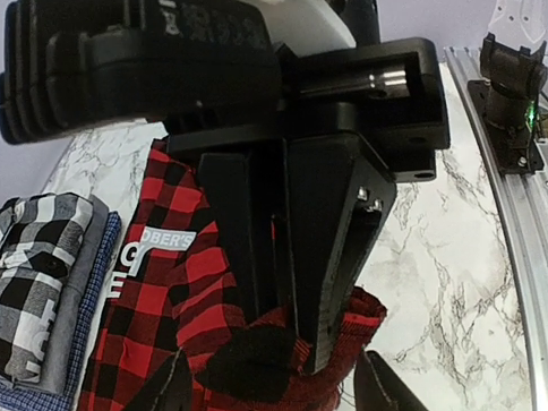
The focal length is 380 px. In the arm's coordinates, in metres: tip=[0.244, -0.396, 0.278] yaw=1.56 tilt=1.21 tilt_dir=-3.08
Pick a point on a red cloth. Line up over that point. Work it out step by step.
Red cloth: pixel (154, 315)
Where the gripper would land: (289, 390)
Offset right in the picture ≈ -0.184 m
Offset up in the picture ≈ 0.134 m
Picture right, in the arm's axes = (cos(yaw), sin(yaw)) = (cos(1.56), sin(1.56)) = (0.011, 1.000)
Picture up, in the arm's axes = (-sin(yaw), cos(yaw)) = (-1.000, 0.011)
Move = offset right × picture right + offset up × picture up = -0.184 × (0.011, 1.000) + 0.134 × (-1.000, 0.011) = (-0.136, -0.183) m
Target = tip + move = (0.244, -0.396) + (-0.136, -0.183) = (0.108, -0.579) m
Length of the move = √((-0.136)² + (-0.183)²) = 0.228 m
Lined up already (within 0.02 m)? 0.228 ≥ 0.02, so no
